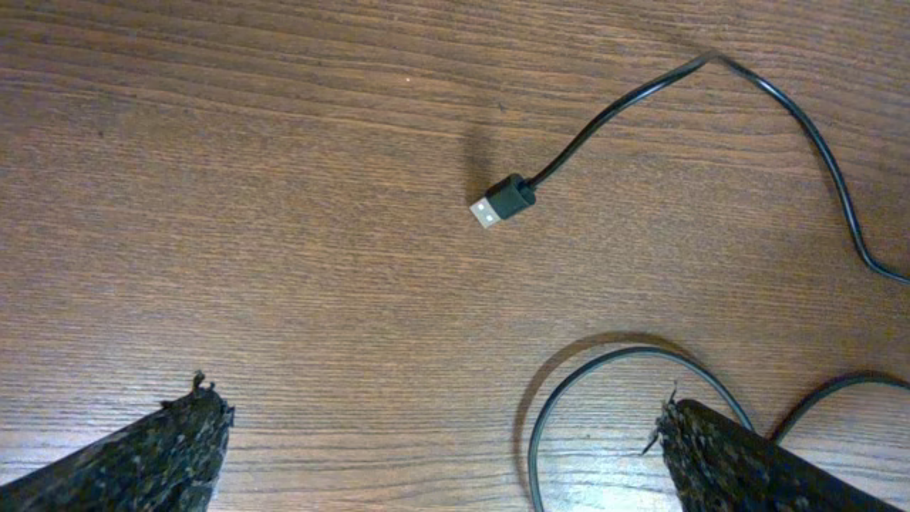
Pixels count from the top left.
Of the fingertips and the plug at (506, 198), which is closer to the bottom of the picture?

The fingertips are closer to the bottom edge than the plug at (506, 198).

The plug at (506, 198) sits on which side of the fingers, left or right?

Right for the plug at (506, 198).

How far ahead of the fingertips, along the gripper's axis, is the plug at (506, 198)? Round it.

About 11 centimetres along the axis.

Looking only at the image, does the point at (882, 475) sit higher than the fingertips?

No.

